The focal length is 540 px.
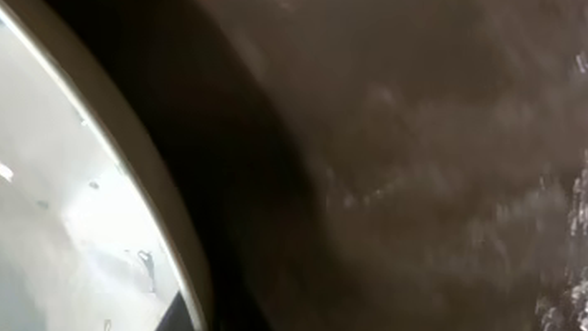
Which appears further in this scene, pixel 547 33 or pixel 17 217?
pixel 17 217

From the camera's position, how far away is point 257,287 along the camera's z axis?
0.098m

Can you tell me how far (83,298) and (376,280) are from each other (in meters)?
0.056

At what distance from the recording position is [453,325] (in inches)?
3.64

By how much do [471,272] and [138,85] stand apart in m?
0.059

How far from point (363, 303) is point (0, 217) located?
0.070 metres

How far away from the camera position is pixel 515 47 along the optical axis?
70mm

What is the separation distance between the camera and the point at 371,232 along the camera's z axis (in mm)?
88

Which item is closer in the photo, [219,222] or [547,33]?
[547,33]

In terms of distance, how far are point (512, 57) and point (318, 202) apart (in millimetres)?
35

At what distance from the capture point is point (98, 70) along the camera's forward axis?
8.1 centimetres

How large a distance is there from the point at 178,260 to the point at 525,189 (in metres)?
0.051

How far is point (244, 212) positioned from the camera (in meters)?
0.091

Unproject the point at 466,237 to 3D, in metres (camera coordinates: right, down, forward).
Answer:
(0.025, 0.010, 0.085)

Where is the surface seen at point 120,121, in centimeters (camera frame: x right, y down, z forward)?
(-2.7, -0.7, 8.1)

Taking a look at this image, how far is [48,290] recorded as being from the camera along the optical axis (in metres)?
0.106

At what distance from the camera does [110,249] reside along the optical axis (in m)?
0.096

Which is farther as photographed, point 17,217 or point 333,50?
point 17,217

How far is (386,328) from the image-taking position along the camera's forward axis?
96 millimetres

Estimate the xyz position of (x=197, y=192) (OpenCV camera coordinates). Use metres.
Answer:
(-0.017, 0.005, 0.091)
